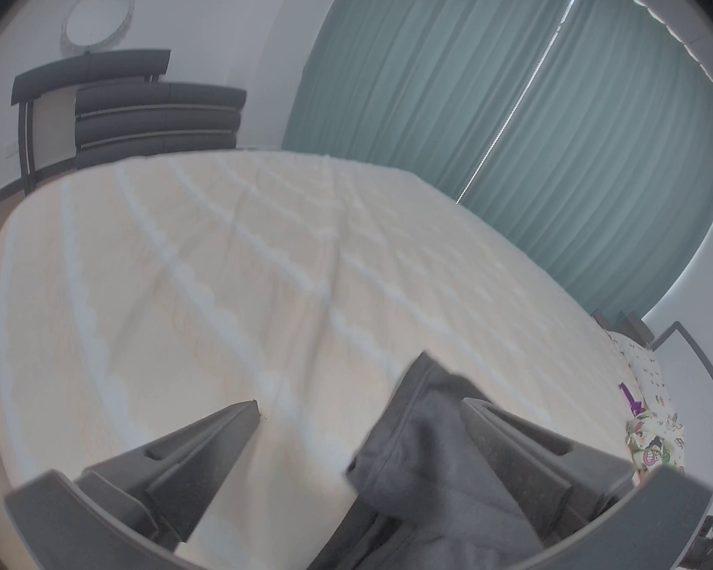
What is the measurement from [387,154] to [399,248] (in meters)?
1.466

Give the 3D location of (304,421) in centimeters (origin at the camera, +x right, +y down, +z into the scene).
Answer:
(-2.9, 7.5, 10.7)

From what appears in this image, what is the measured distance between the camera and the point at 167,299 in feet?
0.391

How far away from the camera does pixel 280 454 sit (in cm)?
8.9

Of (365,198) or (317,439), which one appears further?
(365,198)

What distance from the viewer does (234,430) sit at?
6.9 centimetres

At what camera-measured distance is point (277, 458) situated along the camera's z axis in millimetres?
87

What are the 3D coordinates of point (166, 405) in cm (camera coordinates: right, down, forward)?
(-9.5, 5.8, 7.9)

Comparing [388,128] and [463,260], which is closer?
[463,260]

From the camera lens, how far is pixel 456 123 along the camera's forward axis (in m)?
1.151

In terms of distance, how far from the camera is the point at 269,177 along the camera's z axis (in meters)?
0.335

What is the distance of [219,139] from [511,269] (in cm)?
200.3

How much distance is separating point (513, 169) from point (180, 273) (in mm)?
1624

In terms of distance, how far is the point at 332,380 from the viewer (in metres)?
0.133

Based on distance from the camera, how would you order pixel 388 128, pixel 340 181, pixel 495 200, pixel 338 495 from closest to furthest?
pixel 338 495 < pixel 340 181 < pixel 495 200 < pixel 388 128

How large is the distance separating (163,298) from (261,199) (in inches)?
7.61

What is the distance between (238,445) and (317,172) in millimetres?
479

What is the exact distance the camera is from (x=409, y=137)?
1335 mm

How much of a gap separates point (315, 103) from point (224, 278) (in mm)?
2035

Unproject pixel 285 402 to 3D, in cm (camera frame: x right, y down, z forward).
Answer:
(-4.0, 6.5, 11.0)

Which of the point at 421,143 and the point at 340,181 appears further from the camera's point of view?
the point at 421,143

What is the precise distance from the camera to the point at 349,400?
0.417 ft

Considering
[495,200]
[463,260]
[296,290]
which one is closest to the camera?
[296,290]
